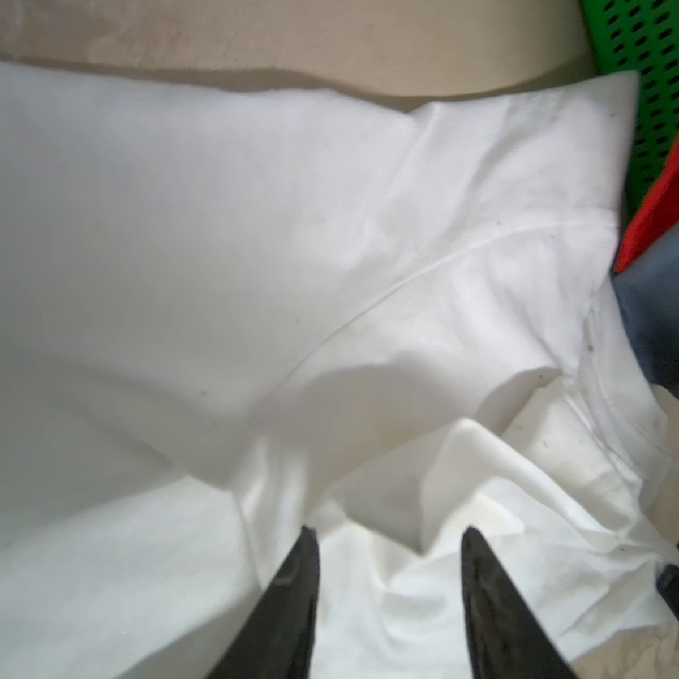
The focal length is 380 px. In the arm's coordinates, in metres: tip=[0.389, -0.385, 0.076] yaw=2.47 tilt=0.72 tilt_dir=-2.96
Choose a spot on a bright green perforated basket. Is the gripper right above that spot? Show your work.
Bright green perforated basket: at (649, 47)
Going straight down, the gripper lands at: (316, 486)
Gap right in the picture ≈ 0.172 m
Gap up in the picture ≈ 0.195 m
Picture right, in the arm's axes = (cos(yaw), sin(yaw)) = (cos(2.47), sin(2.47)) = (-0.783, 0.622)
Picture up, in the arm's axes = (-sin(yaw), cos(yaw)) = (-0.622, -0.783)
Move = gap right × picture right + gap up × picture up = 0.172 × (-0.783, 0.622) + 0.195 × (-0.622, -0.783) = (-0.256, -0.046) m
Target = tip + move = (0.389, -0.385) + (-0.256, -0.046) = (0.133, -0.431) m
Length of the move = √((-0.256)² + (-0.046)²) = 0.260 m
Lined up (within 0.02 m)? 0.260 ≥ 0.02, so no
